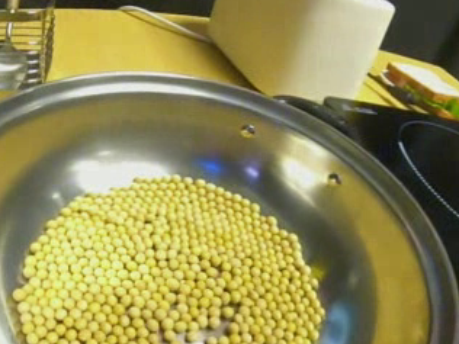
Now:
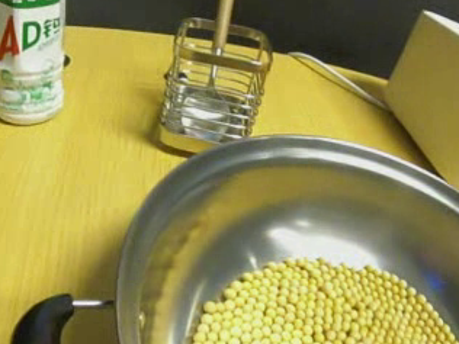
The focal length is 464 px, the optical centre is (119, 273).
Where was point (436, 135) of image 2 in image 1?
[249, 53]
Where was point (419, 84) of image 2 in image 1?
[232, 13]
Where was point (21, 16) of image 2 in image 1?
out of view
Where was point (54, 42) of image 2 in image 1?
out of view
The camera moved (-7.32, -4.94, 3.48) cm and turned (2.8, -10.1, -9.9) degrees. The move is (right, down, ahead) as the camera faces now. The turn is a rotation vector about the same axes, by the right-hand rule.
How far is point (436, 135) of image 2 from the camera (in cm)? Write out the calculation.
In image 1: (249, 53)
Lens distortion: too large to triangulate
Depth by eye ≈ 39.8 cm
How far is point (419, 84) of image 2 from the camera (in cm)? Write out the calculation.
In image 1: (232, 13)
Lens distortion: too large to triangulate
Depth by eye ≈ 42.3 cm
